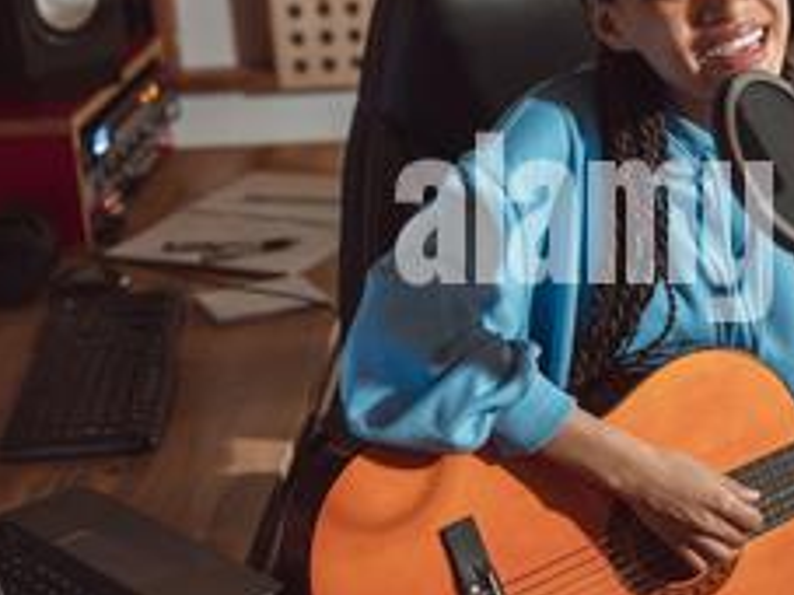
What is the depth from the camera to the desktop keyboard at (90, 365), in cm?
195.6
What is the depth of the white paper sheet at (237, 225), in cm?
244.3
